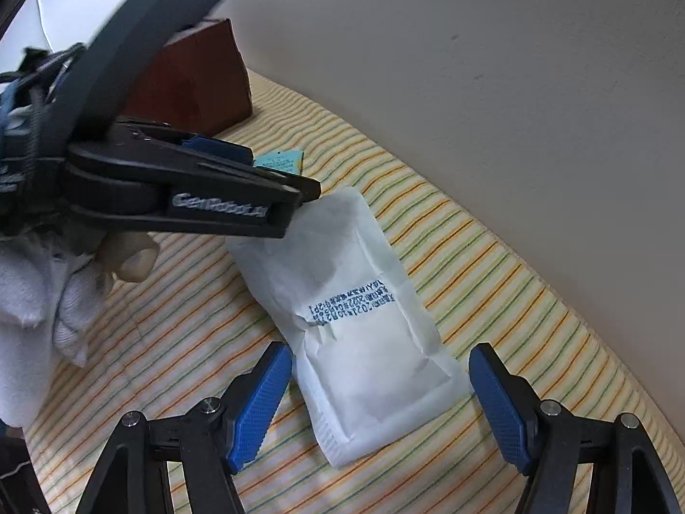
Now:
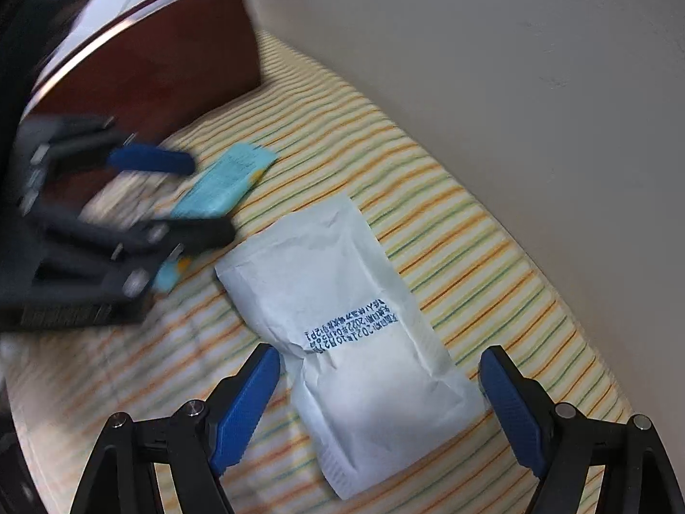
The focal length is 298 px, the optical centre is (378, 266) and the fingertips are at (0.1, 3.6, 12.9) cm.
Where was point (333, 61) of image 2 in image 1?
[308, 91]
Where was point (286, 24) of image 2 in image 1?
[267, 63]
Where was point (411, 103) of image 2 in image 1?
[376, 117]
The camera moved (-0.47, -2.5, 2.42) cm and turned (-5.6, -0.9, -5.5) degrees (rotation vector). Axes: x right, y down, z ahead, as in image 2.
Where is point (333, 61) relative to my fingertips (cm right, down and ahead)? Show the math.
Same point in image 1: (308, 91)
Lens distortion: too large to triangulate
Depth by eye ≈ 16.4 cm
Right of the camera ≈ -3.0 cm
Down from the camera ≈ -13.8 cm
From the fingertips = (right, down, depth) - fingertips = (-3.0, -13.8, 16.4) - (0.1, 3.6, 12.9) = (-3.1, -17.4, 3.5) cm
If I closed now, would that point be between the fingertips? no
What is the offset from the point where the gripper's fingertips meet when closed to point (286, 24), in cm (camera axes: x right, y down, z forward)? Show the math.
Same point in image 1: (267, 63)
Lens distortion: too large to triangulate
Depth by eye ≈ 17.6 cm
Right of the camera ≈ -7.6 cm
Down from the camera ≈ -20.1 cm
From the fingertips = (right, down, depth) - fingertips = (-7.6, -20.1, 17.6) - (0.1, 3.6, 12.9) = (-7.7, -23.7, 4.7) cm
If I closed now, would that point be between the fingertips? no
